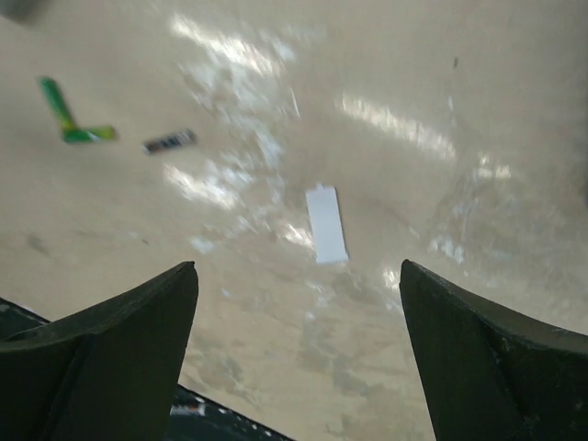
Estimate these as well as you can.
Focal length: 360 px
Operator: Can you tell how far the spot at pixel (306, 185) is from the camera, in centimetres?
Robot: About 28.9 cm.
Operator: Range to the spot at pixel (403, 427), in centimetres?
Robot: About 32.3 cm.
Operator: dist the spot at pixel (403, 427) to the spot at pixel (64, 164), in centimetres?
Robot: About 38.0 cm.
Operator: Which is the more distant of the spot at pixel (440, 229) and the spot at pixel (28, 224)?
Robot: The spot at pixel (28, 224).
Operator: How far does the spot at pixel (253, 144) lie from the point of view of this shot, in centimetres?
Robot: About 28.8 cm.
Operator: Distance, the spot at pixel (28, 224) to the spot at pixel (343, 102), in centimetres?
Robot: About 30.2 cm.
